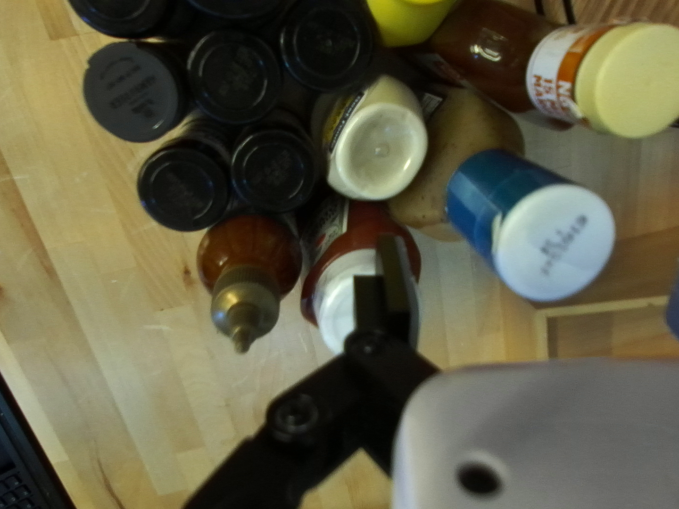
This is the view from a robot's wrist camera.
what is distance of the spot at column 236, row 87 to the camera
around 22.8 centimetres
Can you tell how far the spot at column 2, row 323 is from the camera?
around 37.5 centimetres
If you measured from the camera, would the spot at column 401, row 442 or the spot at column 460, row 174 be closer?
the spot at column 401, row 442
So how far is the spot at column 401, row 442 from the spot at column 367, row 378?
around 2.4 centimetres
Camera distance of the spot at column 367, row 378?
around 10.7 centimetres
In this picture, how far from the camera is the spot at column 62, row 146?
around 33.1 centimetres
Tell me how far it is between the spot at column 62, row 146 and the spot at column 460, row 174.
around 27.5 centimetres
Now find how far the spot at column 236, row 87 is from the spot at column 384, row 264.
around 13.0 centimetres
